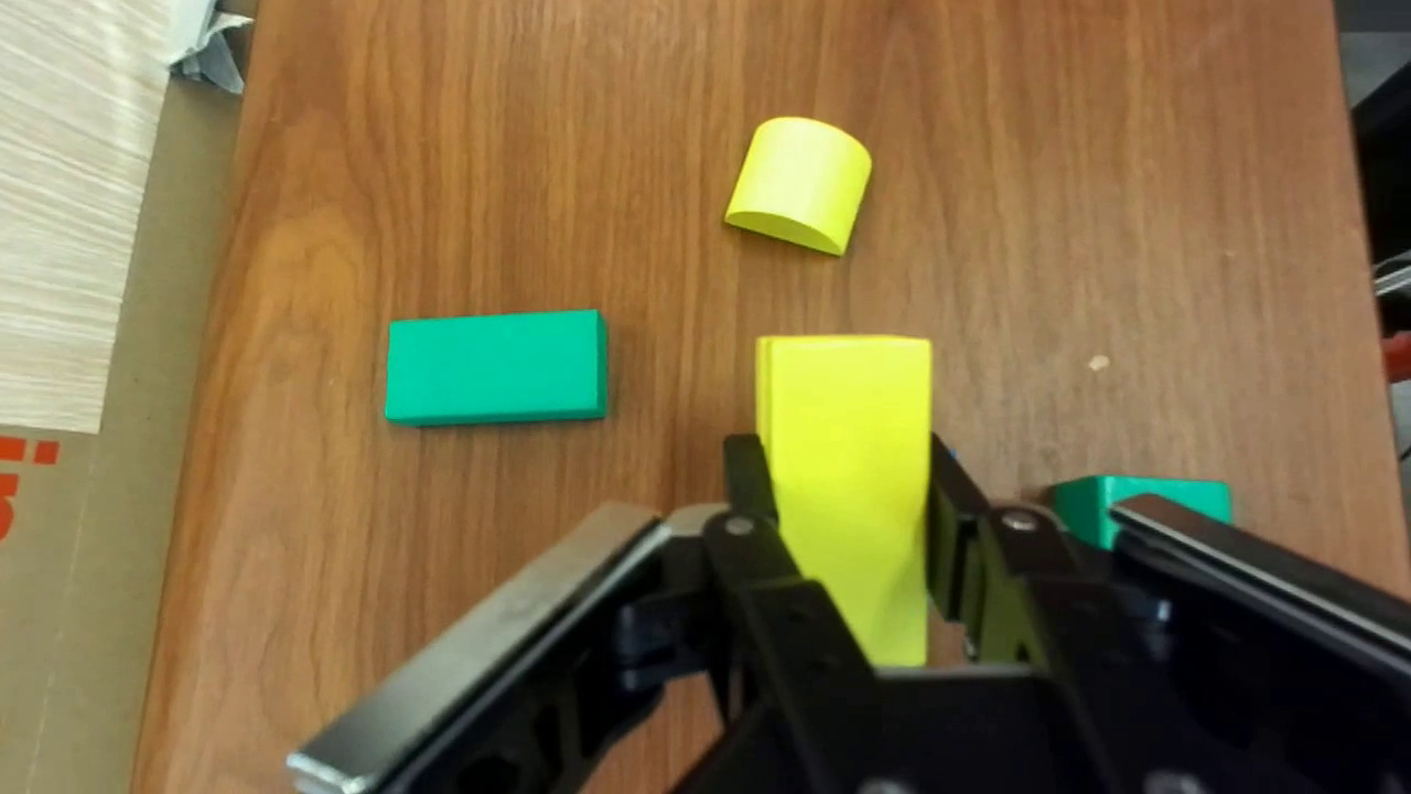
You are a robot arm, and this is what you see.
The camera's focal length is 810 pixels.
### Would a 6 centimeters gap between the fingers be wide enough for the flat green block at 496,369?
Yes

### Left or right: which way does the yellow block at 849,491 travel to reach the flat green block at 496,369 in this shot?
Left

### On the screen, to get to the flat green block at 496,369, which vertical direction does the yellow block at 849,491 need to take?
Up

